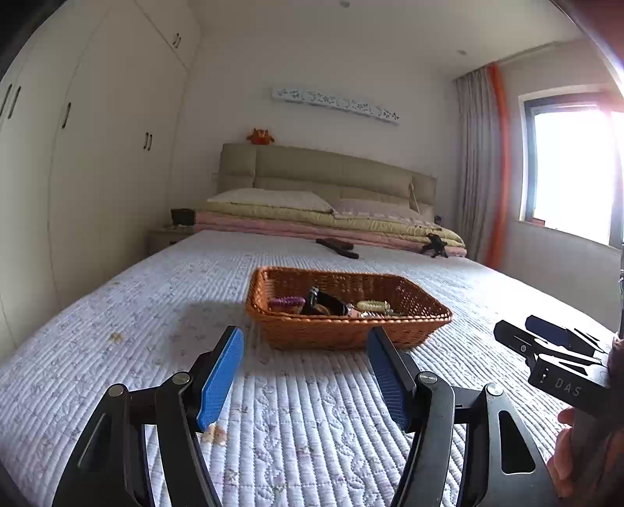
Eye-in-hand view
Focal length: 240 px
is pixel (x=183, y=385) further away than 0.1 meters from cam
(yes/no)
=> No
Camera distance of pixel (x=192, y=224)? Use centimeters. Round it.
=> ~180 centimeters
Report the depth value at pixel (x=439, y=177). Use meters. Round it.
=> ~2.01 meters
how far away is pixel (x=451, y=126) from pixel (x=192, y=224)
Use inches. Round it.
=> ~107 inches
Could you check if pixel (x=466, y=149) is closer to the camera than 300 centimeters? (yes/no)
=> Yes
